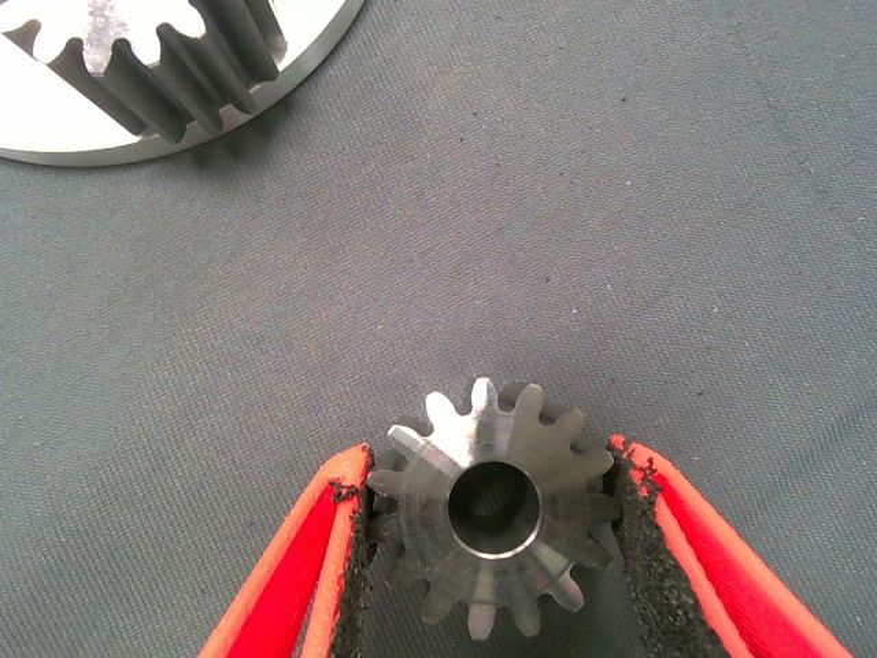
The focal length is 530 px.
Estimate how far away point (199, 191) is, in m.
0.108
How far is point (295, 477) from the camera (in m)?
0.105
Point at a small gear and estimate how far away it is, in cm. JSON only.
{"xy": [491, 503], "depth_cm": 8.9}
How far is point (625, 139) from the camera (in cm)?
11.2
